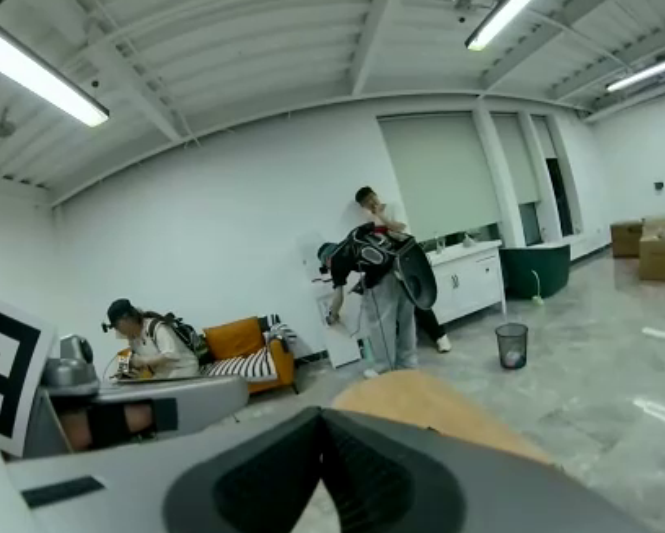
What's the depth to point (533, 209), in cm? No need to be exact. 315
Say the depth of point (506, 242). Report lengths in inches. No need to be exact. 116
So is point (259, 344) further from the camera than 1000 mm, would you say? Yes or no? Yes.
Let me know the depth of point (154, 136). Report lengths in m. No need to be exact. 2.01
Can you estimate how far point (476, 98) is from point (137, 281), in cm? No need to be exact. 462
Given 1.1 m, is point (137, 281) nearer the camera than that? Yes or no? No.
